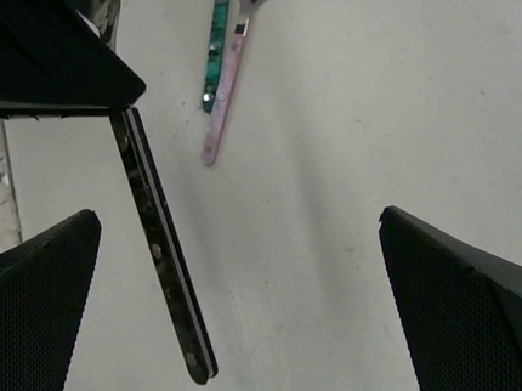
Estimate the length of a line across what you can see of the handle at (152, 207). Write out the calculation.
Actual size ≈ 11.2 cm
Edges: (123, 113), (206, 380)
Apparent size = √((206 − 123)² + (380 − 113)²) = 280 px
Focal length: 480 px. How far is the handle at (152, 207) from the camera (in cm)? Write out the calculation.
Depth = focal length × actual size / apparent size = 480 × 11.2 / 280 = 19.2 cm
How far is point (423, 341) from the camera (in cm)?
11.4
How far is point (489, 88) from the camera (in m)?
0.367
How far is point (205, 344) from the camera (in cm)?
19.3
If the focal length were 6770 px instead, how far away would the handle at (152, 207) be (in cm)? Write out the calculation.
Depth = focal length × actual size / apparent size = 6770 × 11.2 / 280 = 270.8 cm
